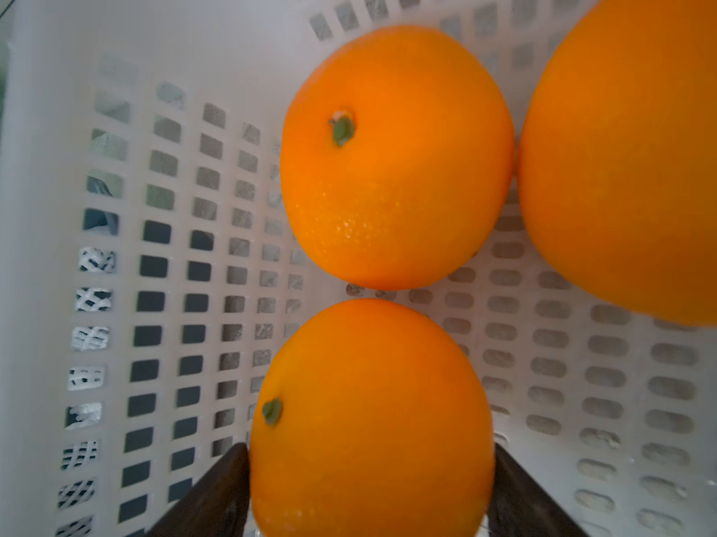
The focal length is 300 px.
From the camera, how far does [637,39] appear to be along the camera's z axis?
0.187 ft

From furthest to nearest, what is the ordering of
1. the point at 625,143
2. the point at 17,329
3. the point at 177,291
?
the point at 177,291 → the point at 17,329 → the point at 625,143

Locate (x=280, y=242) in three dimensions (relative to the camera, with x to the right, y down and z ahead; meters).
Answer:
(-0.035, -0.010, 0.134)

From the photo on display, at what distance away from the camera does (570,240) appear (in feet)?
0.230

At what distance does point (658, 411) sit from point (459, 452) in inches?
2.87

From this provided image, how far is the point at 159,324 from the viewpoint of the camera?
102 millimetres

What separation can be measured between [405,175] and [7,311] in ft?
0.349

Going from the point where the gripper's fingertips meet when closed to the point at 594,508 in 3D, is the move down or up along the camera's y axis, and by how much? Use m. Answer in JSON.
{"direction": "down", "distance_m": 0.017}

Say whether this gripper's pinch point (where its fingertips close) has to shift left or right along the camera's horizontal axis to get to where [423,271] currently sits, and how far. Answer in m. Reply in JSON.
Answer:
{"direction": "right", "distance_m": 0.018}

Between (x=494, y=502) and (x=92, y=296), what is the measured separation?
0.128 m

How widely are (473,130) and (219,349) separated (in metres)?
0.110

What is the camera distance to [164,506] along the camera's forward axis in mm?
103

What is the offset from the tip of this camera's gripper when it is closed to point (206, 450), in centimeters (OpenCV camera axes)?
(-6.0, 1.0, 2.1)

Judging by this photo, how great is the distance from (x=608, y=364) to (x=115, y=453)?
0.524 feet

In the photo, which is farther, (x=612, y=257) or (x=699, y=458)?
(x=699, y=458)

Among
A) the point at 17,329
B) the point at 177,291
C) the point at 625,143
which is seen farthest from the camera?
the point at 177,291

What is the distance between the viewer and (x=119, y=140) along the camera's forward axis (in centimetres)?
9.5

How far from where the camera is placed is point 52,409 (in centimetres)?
8.2

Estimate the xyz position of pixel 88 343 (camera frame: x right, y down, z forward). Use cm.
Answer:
(-7.9, 2.0, 8.8)

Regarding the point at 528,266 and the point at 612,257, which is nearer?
the point at 612,257

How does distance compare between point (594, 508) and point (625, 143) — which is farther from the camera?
point (594, 508)

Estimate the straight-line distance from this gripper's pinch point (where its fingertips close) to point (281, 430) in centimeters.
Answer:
3.5

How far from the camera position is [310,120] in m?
0.091

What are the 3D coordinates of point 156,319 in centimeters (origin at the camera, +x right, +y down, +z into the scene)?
(-6.7, 1.6, 10.1)

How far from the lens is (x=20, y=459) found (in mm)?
78

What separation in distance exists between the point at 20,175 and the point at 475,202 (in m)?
0.118

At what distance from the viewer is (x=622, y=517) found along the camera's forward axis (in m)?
0.090
